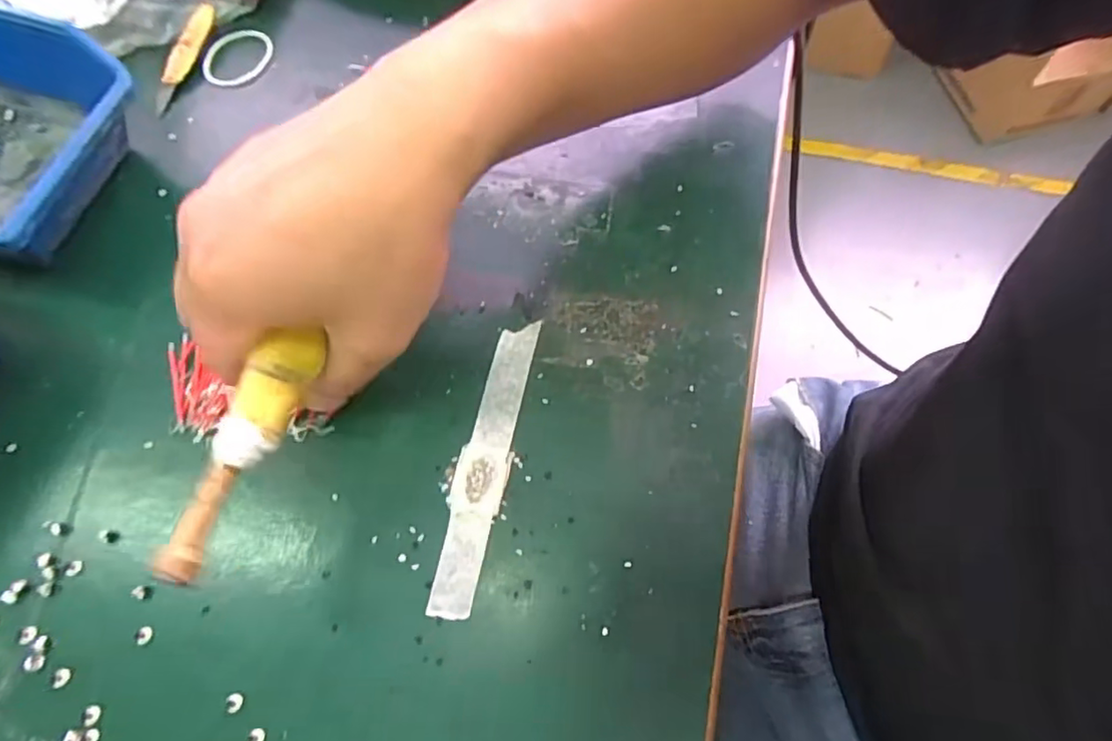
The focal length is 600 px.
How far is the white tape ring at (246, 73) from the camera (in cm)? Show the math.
Endpoints: (202, 58), (273, 58)
Physical size ≈ 4.1 cm
Size in the image = 273 − 202 = 71 px
Depth = focal length × physical size ÷ size in the image = 600 × 4.1 ÷ 71 = 34.6 cm
